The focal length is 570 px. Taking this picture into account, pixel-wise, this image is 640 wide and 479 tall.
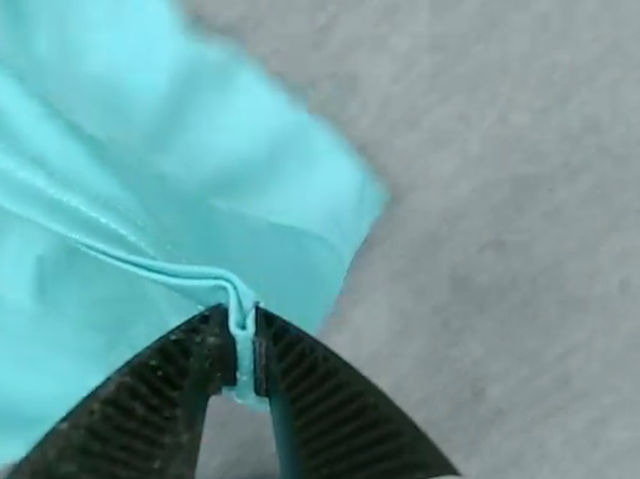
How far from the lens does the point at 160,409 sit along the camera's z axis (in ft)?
0.313

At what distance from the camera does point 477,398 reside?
1.136 ft

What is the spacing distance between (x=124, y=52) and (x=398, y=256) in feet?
0.566

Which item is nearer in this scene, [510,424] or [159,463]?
[159,463]

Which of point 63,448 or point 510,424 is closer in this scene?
point 63,448

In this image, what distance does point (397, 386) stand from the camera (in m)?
0.327

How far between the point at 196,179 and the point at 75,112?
61 millimetres

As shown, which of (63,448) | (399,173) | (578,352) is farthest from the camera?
(578,352)

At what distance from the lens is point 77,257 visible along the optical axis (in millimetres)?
253

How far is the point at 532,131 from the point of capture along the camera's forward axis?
33.6 centimetres

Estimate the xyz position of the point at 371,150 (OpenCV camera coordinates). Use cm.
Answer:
(2.7, -4.7, 30.4)

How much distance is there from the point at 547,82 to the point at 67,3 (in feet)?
0.833

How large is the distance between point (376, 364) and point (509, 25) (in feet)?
0.651

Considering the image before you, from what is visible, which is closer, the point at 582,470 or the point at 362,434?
the point at 362,434

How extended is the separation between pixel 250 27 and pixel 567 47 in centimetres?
18.1

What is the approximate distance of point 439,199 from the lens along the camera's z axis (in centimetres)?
32.2

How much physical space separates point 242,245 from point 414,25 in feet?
0.472

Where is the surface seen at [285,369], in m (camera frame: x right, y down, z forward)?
(-0.007, 0.025, 0.109)

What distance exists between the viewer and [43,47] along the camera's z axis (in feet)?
0.812

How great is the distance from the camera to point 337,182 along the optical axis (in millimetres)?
291

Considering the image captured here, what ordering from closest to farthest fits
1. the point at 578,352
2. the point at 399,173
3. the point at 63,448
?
1. the point at 63,448
2. the point at 399,173
3. the point at 578,352

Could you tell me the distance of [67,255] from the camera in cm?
25.1

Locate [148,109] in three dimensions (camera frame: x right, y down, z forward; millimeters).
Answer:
(-79, -61, 262)
